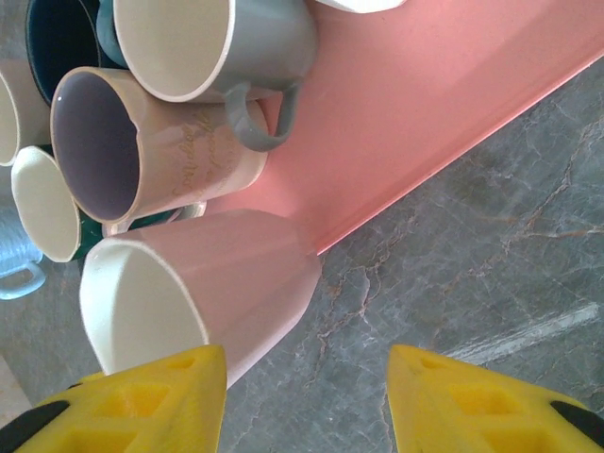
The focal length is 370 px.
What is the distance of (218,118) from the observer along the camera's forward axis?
0.739 ft

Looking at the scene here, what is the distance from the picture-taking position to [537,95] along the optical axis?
7.52 inches

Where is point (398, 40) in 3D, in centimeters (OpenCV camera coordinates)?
(5.5, -10.9, 21.9)

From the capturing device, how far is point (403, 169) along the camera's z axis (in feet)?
0.775

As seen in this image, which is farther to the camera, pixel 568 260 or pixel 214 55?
pixel 568 260

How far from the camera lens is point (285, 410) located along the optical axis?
0.352 metres

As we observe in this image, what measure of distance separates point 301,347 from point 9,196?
1.673 feet

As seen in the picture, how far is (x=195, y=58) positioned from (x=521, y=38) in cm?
16.6

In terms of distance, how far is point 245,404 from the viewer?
38.0cm

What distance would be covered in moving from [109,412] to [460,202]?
210 millimetres

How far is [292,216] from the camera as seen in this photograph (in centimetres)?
28.9

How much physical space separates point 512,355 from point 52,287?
23.50 inches

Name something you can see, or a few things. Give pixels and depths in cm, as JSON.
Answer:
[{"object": "pink tray", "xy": [425, 113], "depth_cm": 22.2}]

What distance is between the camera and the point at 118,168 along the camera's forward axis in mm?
250

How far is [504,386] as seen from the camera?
2.70 inches

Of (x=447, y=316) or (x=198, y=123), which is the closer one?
(x=198, y=123)

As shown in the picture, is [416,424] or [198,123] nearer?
[416,424]

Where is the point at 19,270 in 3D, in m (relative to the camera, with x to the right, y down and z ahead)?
(-0.409, 0.067, 0.522)
